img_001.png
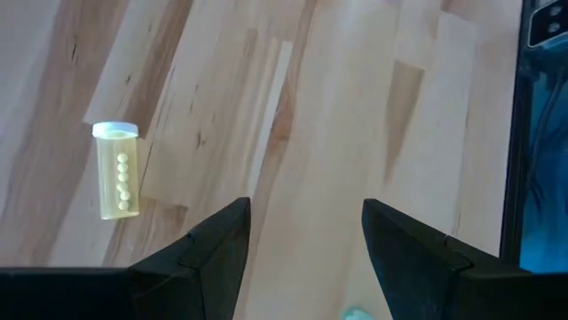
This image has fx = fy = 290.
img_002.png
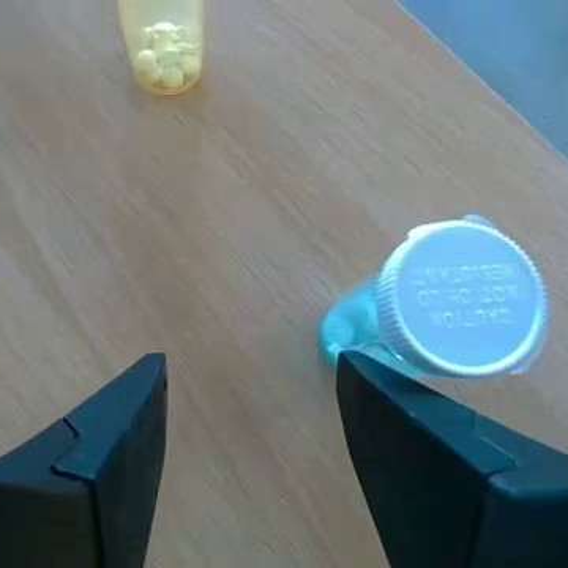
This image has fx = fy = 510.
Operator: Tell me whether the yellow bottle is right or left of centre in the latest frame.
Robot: left
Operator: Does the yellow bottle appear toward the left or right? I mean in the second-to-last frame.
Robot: left
